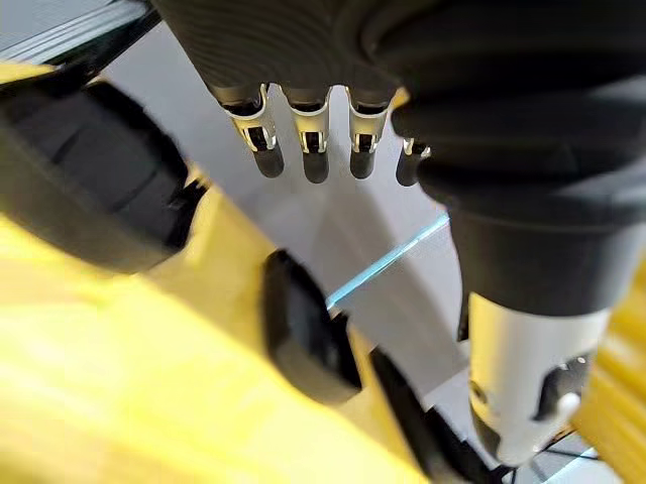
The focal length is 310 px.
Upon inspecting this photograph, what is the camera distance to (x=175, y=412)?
0.404 ft

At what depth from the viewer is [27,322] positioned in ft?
0.332

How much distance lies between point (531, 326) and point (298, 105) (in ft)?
0.433

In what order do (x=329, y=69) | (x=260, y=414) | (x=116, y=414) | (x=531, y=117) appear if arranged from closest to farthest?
1. (x=531, y=117)
2. (x=329, y=69)
3. (x=116, y=414)
4. (x=260, y=414)

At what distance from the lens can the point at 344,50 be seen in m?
0.064

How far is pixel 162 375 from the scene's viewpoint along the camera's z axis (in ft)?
0.423

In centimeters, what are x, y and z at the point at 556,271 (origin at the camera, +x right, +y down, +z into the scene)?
(3.9, 0.2, 5.4)

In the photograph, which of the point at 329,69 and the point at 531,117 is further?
the point at 329,69

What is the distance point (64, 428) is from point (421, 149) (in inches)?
6.76

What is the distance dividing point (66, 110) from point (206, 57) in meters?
0.167

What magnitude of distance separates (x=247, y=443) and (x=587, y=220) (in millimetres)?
148

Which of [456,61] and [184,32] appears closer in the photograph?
[456,61]

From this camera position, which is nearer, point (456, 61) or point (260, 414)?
point (456, 61)

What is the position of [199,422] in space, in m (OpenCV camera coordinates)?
(-0.053, 0.066, 0.129)

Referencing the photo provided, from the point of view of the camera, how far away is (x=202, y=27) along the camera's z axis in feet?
0.226

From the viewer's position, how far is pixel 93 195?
0.173 metres

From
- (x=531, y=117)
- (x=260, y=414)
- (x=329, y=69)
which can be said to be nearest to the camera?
(x=531, y=117)

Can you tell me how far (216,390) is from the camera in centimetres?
14.5

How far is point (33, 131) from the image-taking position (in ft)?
0.532

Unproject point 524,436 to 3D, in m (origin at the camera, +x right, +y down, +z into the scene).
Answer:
(0.049, 0.045, 0.080)

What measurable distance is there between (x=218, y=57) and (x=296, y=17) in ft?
0.086

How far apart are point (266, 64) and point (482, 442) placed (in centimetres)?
11.7

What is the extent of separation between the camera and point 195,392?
0.136 m
